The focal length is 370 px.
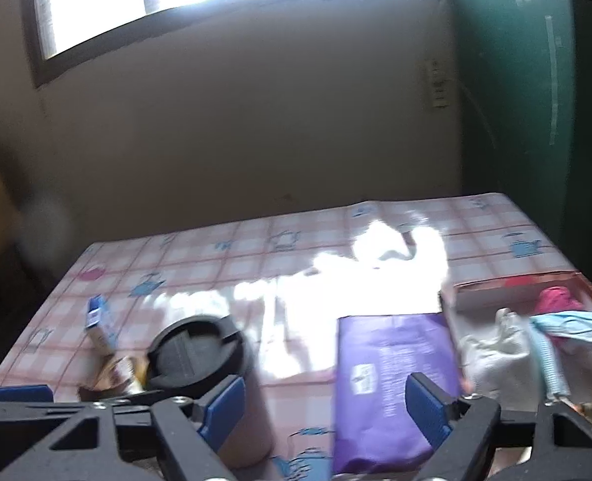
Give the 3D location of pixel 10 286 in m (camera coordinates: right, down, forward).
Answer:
(-1.295, 0.149, 1.287)

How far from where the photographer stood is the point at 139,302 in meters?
0.538

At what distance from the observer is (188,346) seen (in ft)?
0.839

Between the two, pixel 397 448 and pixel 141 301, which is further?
pixel 141 301

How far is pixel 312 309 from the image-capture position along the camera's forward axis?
1.493 feet

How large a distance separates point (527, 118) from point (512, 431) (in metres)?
0.938

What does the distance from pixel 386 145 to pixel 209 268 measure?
0.865 meters

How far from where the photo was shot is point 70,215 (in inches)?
49.72

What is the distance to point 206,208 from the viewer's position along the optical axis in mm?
1301

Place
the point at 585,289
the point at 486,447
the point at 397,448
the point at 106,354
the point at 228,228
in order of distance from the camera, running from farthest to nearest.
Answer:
the point at 228,228, the point at 106,354, the point at 585,289, the point at 397,448, the point at 486,447

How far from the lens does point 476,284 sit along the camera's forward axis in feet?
1.262

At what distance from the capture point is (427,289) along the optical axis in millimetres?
449

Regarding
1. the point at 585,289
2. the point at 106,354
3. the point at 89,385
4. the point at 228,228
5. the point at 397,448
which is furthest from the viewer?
the point at 228,228

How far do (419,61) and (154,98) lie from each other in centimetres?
87.8

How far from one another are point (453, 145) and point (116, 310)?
118.5 cm

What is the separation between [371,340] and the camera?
287mm

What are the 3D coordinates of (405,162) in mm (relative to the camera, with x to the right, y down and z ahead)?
(382, -285, 1255)

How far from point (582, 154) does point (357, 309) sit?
0.645 meters

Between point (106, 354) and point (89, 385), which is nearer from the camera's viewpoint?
point (89, 385)

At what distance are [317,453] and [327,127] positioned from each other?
3.529 ft

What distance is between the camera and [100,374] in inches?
16.32

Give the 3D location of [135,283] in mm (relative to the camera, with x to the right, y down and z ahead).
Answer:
(-278, 66, 592)

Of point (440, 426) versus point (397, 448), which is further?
point (397, 448)
